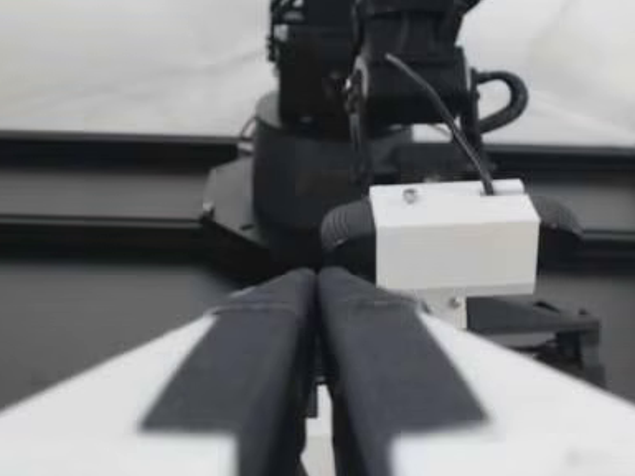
### Okay, point (324,163) versus point (103,437): which one's closer to the camera?
point (103,437)

### Is point (304,91) nearer than 40 centimetres to the camera or not?
no

### Work out how far point (314,94) is from the camera's viewpoint. Answer in centimetres. Round it.
69

